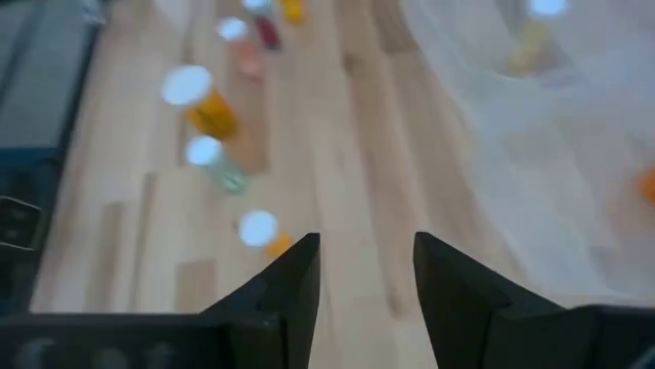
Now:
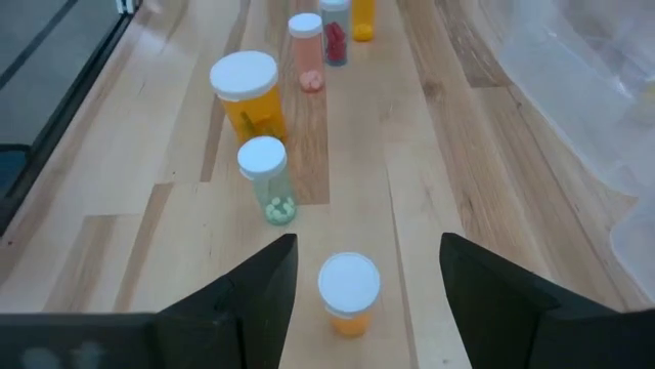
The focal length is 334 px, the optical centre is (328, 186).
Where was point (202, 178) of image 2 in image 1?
[177, 165]
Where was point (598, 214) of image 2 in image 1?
[465, 156]
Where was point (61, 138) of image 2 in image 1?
[71, 147]
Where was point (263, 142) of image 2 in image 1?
[204, 142]
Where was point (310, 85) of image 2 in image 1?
[251, 73]
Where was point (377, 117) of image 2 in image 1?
[305, 95]
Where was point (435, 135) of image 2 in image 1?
[350, 105]
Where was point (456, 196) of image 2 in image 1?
[362, 154]
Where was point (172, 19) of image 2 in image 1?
[134, 22]
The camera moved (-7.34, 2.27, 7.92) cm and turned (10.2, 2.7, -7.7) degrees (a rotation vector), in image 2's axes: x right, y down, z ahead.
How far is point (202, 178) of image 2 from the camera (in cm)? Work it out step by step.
Match in image 1: (177, 165)
Lens distortion: small
With the camera's turn undone = (177, 165) rotated by (-10.2, -2.7, 7.7) degrees = (158, 203)
Parallax in x = 158 - 202 = -44 px
Pixels from centre = 158 - 328 = -170 px
Depth = (focal length * move right - pixels from centre * move ahead) / parallax = (334 * (-7.34) - (-170) * 7.92) / (-44) = (-2451.56 - (-1346.4)) / (-44) = -1105.16 / (-44) = 25.1 cm
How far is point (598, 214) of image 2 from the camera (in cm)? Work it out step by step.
Match in image 1: (465, 156)
Lens distortion: small
With the camera's turn undone = (465, 156) rotated by (-10.2, -2.7, 7.7) degrees = (446, 233)
Parallax in x = 446 - 598 = -152 px
Pixels from centre = 446 - 328 = 118 px
Depth = (focal length * move right - pixels from centre * move ahead) / parallax = (334 * (-7.34) - 118 * 7.92) / (-152) = (-2451.56 - 934.56) / (-152) = -3386.12 / (-152) = 22.3 cm
